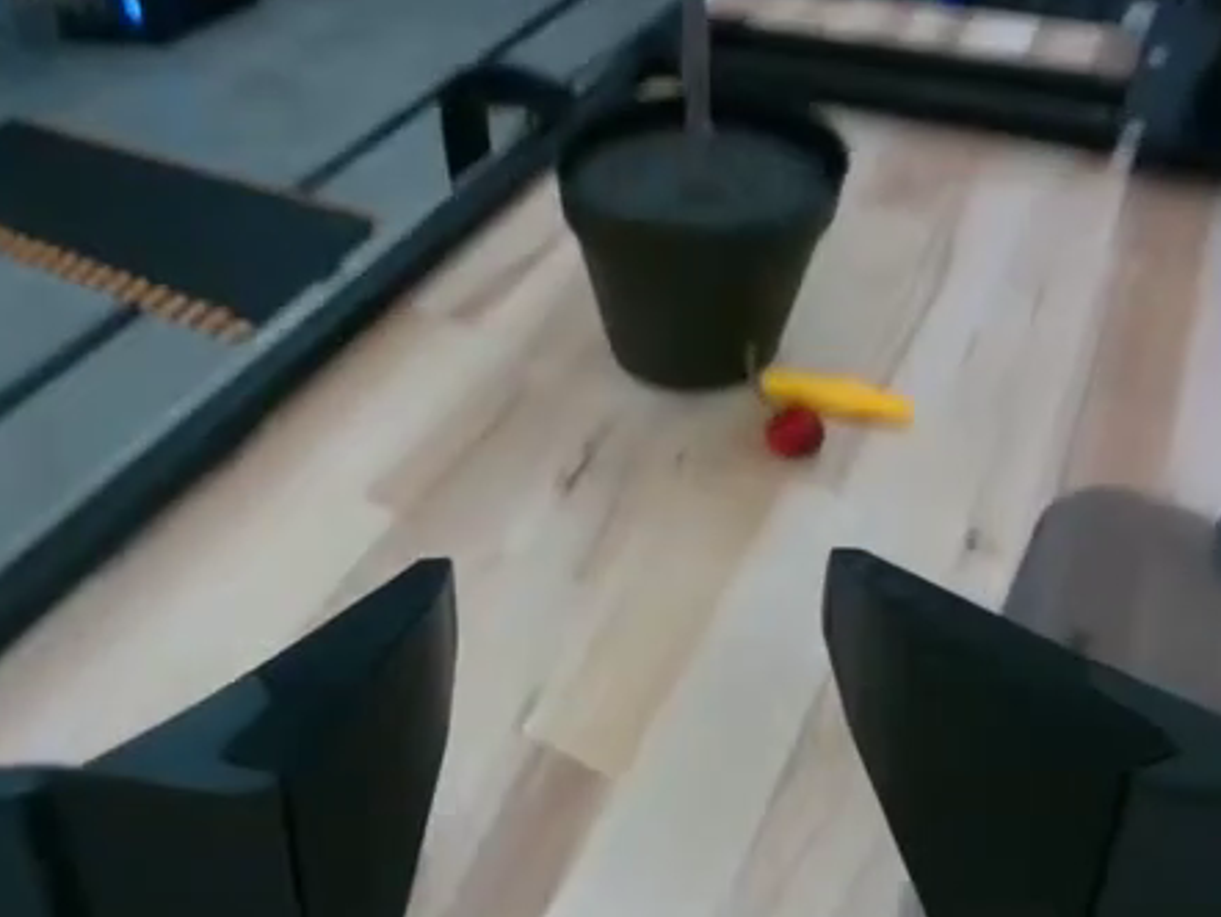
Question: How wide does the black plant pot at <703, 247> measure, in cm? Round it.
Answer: 9cm.

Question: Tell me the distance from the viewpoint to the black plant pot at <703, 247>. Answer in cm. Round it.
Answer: 34cm.

